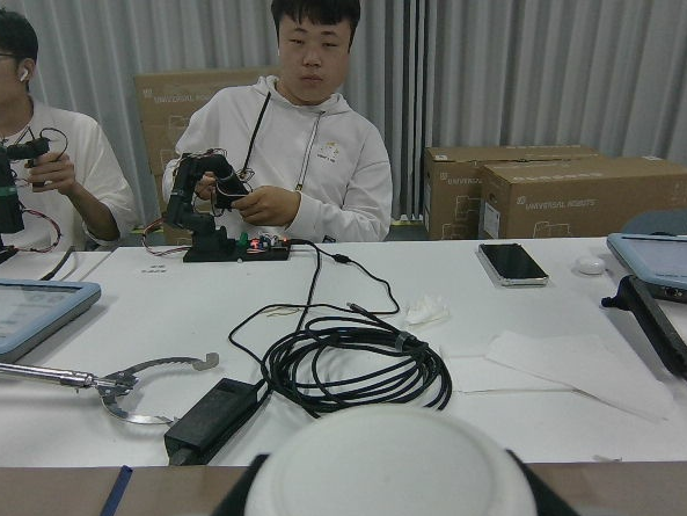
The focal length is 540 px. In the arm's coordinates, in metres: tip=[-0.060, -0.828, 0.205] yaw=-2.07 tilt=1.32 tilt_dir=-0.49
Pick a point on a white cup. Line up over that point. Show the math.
White cup: at (390, 480)
Going straight down, the gripper lands: below the image
Gap right in the image ≈ 0.000 m
Gap up in the image ≈ -0.038 m (as if seen from straight overhead; perspective puts the point's pixel above the landing spot)
Image right, in the arm's axes = (cos(yaw), sin(yaw)) = (cos(-2.07), sin(-2.07)) = (-0.479, -0.878)
Image up, in the arm's axes = (-sin(yaw), cos(yaw)) = (0.878, -0.479)
Move = gap right × image right + gap up × image up = 0.000 × (-0.479, -0.878) + (-0.038) × (0.878, -0.479) = (-0.033, 0.018) m
Goal = tip + move = (-0.060, -0.828) + (-0.033, 0.018) = (-0.093, -0.810) m
Distance to move = √((-0.033)² + 0.018²) = 0.038 m
Lined up already (within 0.02 m)? 0.038 ≥ 0.02, so no
